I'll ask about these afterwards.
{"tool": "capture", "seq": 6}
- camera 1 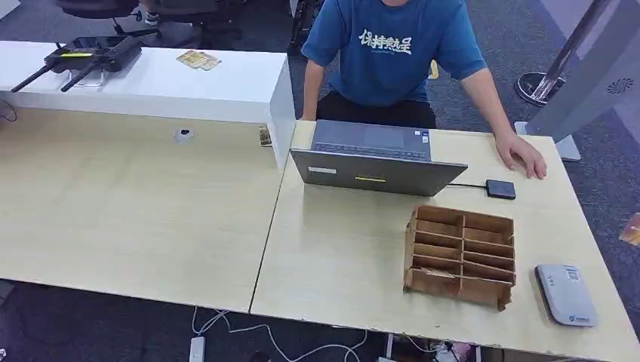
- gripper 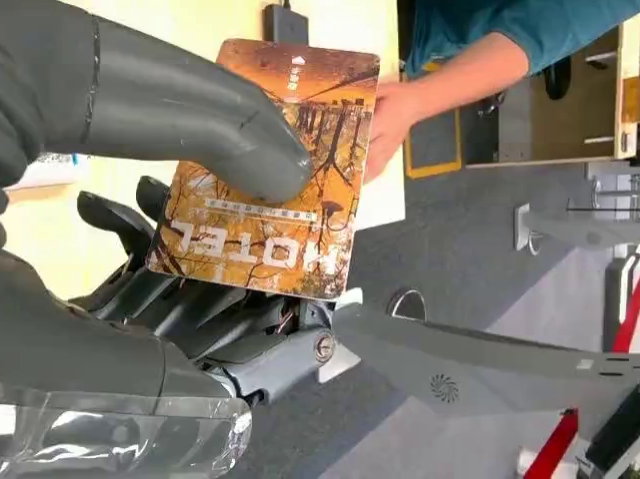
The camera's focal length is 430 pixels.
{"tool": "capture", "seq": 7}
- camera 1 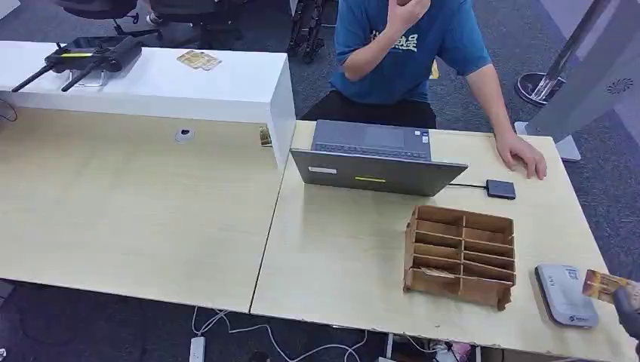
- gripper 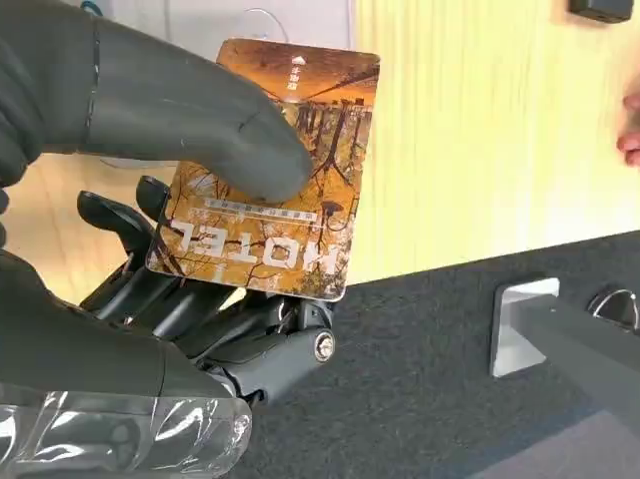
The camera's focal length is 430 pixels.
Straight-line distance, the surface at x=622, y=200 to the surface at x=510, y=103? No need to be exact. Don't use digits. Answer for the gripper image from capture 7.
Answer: seventeen centimetres
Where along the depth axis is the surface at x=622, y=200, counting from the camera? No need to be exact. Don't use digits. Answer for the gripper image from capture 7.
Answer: thirty-eight centimetres
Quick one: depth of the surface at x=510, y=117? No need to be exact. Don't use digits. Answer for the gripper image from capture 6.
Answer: two hundred eighty-four centimetres
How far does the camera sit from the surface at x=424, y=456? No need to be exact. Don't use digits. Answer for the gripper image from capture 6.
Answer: two hundred forty-seven centimetres
